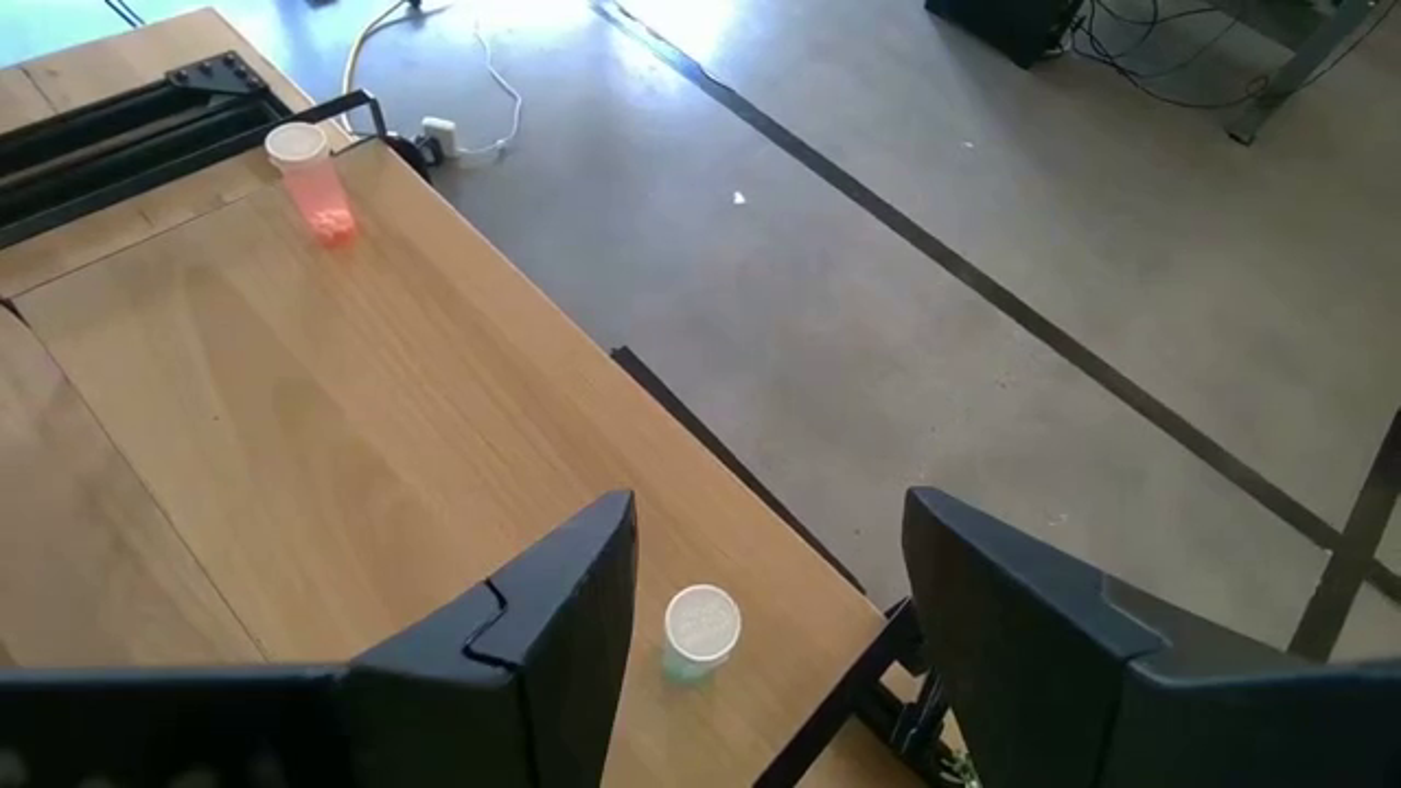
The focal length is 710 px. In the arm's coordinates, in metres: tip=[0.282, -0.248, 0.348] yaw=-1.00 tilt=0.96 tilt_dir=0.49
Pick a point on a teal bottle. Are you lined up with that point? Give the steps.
Teal bottle: at (699, 631)
Spot straight below the gripper: (675, 736)
Error right in the image: about 0.003 m
Error up in the image: about 0.024 m
Image right, in the arm's axes = (cos(yaw), sin(yaw)) = (cos(-1.00), sin(-1.00)) = (0.540, -0.841)
Image up, in the arm's axes = (-sin(yaw), cos(yaw)) = (0.841, 0.540)
Move = error right * image right + error up * image up = 0.003 * (0.540, -0.841) + 0.024 * (0.841, 0.540) = (0.022, 0.010) m
Target = tip + move = (0.282, -0.248) + (0.022, 0.010) = (0.304, -0.238) m
Distance to move = sqrt(0.022^2 + 0.010^2) = 0.024 m
Lined up (within 0.02 m)? 0.024 >= 0.02, so no
